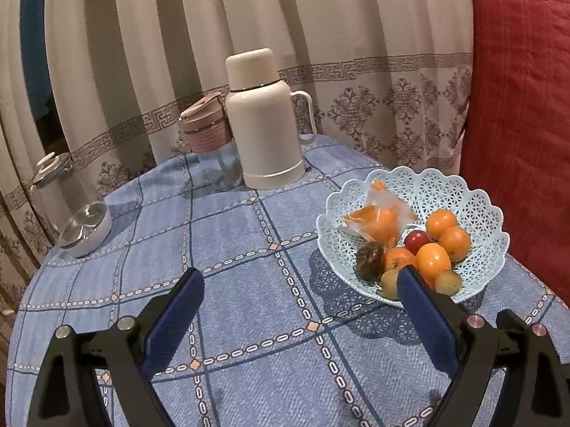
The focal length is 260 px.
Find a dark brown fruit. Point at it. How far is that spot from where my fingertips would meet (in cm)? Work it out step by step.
Where the fingertips would meet: at (299, 263), depth ≈ 13.1 cm
Dark brown fruit: at (370, 259), depth ≈ 23.3 cm
Ahead = object depth − fingertip depth = 23.3 − 13.1 = 10.2 cm
Right of the fingertips ≈ 6.8 cm
Down from the fingertips ≈ 2.4 cm
Total distance = √(ahead² + right² + down²) = √(10.2² + 6.8² + 2.4²) = 12.5 cm
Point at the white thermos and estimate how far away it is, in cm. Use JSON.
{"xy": [263, 123], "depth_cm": 41.0}
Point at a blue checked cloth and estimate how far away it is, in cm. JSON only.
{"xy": [236, 297], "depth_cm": 27.1}
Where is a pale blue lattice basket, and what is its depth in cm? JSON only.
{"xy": [476, 206], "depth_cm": 26.5}
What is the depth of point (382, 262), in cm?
23.6
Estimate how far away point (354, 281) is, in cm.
23.4
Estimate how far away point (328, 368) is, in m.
0.187
